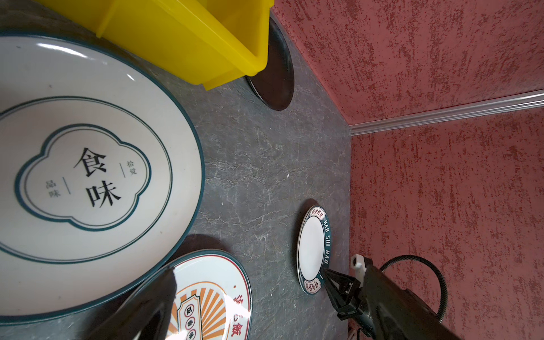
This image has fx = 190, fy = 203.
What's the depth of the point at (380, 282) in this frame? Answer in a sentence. The distance between the lens and the point at (380, 282) is 3.2 in.
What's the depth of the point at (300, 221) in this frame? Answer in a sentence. The distance between the lens and the point at (300, 221) is 16.6 in.
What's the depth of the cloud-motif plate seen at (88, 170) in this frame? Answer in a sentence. The distance between the lens and the cloud-motif plate seen at (88, 170) is 5.8 in.
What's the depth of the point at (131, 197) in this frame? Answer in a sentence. The distance between the lens and the point at (131, 197) is 6.7 in.
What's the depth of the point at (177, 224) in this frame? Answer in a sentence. The distance between the lens and the point at (177, 224) is 7.6 in.
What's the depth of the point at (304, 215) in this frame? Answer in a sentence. The distance between the lens and the point at (304, 215) is 17.2 in.
